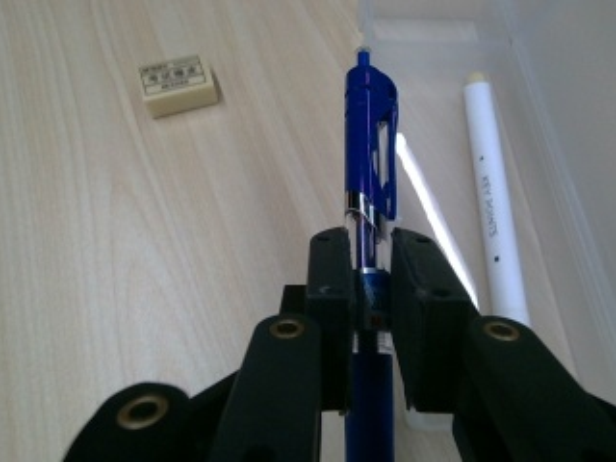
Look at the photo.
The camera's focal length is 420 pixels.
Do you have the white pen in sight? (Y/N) Y
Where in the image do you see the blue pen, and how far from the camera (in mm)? (368,145), 105 mm
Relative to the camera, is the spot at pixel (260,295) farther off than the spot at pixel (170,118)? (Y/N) N
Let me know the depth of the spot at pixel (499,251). About 161 mm
